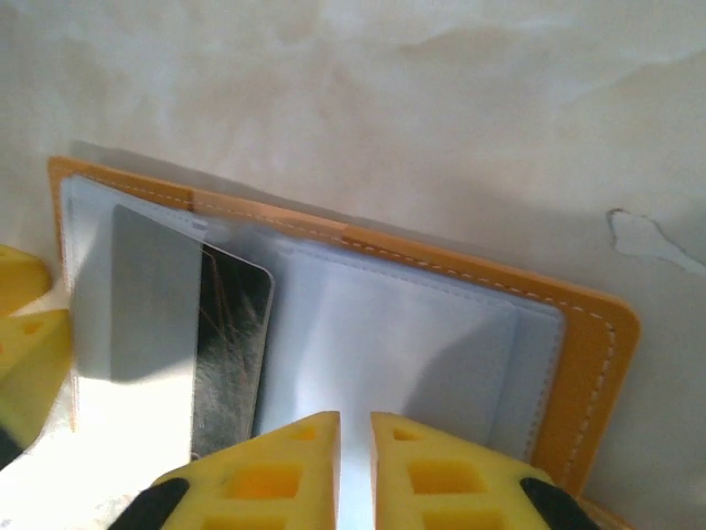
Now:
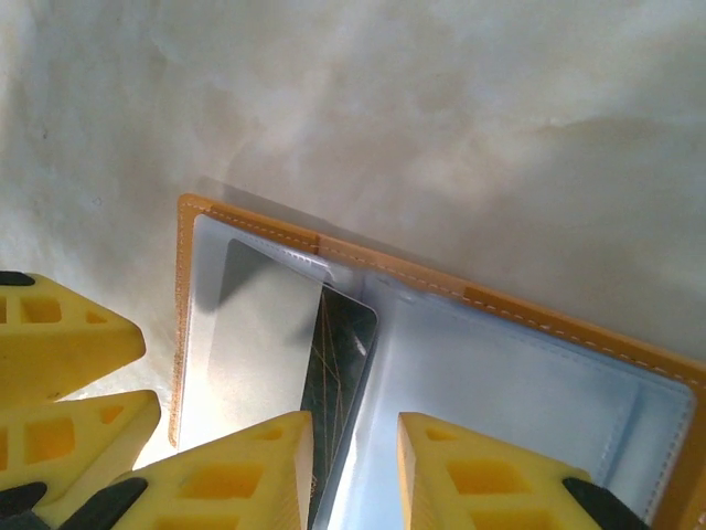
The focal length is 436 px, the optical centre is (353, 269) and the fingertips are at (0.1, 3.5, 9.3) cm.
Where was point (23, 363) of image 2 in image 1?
out of view
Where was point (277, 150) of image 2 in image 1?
[144, 103]
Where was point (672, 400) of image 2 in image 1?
[544, 324]
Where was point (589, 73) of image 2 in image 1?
out of view
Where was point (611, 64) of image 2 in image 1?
out of view
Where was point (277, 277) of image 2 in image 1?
[156, 239]
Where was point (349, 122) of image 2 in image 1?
[211, 63]
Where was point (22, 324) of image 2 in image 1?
out of view
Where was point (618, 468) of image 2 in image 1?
[503, 404]
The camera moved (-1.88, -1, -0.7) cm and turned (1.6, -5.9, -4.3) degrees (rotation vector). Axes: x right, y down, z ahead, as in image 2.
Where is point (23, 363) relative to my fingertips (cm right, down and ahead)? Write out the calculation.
In image 1: out of view, so can't triangulate
Depth by eye ≈ 12.5 cm
Right of the camera = (x - centre x) · depth / focal length = (23 - 353) · 12.5 / 436 = -9.5 cm
Down from the camera = (y - centre y) · depth / focal length = (363 - 269) · 12.5 / 436 = 2.7 cm
From the fingertips = (right, down, depth) - fingertips = (-9.5, 2.7, 12.5) - (0.1, 3.5, 9.3) = (-9.6, -0.8, 3.2) cm
If I closed now, would that point be between the fingertips? no
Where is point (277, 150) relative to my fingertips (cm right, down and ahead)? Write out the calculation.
In image 1: (144, 103)
Lens distortion: small
Without the rotation = (144, 103) rotated by (-1.6, 5.9, 4.3) degrees = (210, 110)
Parallax in x = 210 - 277 = -67 px
Pixels from centre = 210 - 353 = -143 px
Depth = (focal length · move right - pixels from centre · move ahead) / parallax = (436 · (-1.88) - (-143) · (-0.7)) / (-67) = (-819.68 - 100.1) / (-67) = -919.78 / (-67) = 13.7 cm
Right of the camera = (x - centre x) · depth / focal length = (277 - 353) · 13.7 / 436 = -2.4 cm
Down from the camera = (y - centre y) · depth / focal length = (150 - 269) · 13.7 / 436 = -3.7 cm
From the fingertips = (right, down, depth) - fingertips = (-2.4, -3.7, 13.7) - (0.1, 3.5, 9.3) = (-2.5, -7.2, 4.4) cm
If I closed now, would that point be between the fingertips? no
